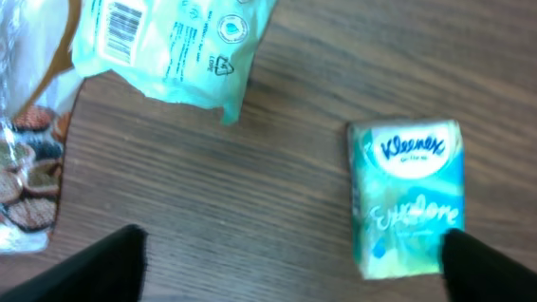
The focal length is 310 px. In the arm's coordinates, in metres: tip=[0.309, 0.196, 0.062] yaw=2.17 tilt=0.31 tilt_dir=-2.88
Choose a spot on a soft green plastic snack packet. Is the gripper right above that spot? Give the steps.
Soft green plastic snack packet: pixel (175, 15)
Spot straight below the gripper: (286, 177)
Error right in the picture ≈ -0.048 m
Error up in the picture ≈ 0.077 m
Picture right, in the arm's axes = (cos(yaw), sin(yaw)) = (cos(2.17), sin(2.17)) = (-0.564, 0.826)
Picture up, in the arm's axes = (-sin(yaw), cos(yaw)) = (-0.826, -0.564)
Move = error right · picture right + error up · picture up = -0.048 · (-0.564, 0.826) + 0.077 · (-0.826, -0.564) = (-0.037, -0.083) m
Target = tip + move = (0.309, 0.196) + (-0.037, -0.083) = (0.272, 0.113) m
Length of the move = √((-0.037)² + (-0.083)²) = 0.091 m
Lined up (within 0.02 m)? 0.091 ≥ 0.02, so no
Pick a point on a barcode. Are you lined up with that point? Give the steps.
Barcode: pixel (125, 16)
Spot straight below the gripper: (286, 177)
Error right in the picture ≈ -0.069 m
Error up in the picture ≈ 0.076 m
Picture right, in the arm's axes = (cos(yaw), sin(yaw)) = (cos(2.17), sin(2.17)) = (-0.564, 0.826)
Picture up, in the arm's axes = (-sin(yaw), cos(yaw)) = (-0.826, -0.564)
Move = error right · picture right + error up · picture up = -0.069 · (-0.564, 0.826) + 0.076 · (-0.826, -0.564) = (-0.024, -0.100) m
Target = tip + move = (0.309, 0.196) + (-0.024, -0.100) = (0.285, 0.096) m
Length of the move = √((-0.024)² + (-0.100)²) = 0.103 m
Lined up (within 0.02 m)? 0.103 ≥ 0.02, so no
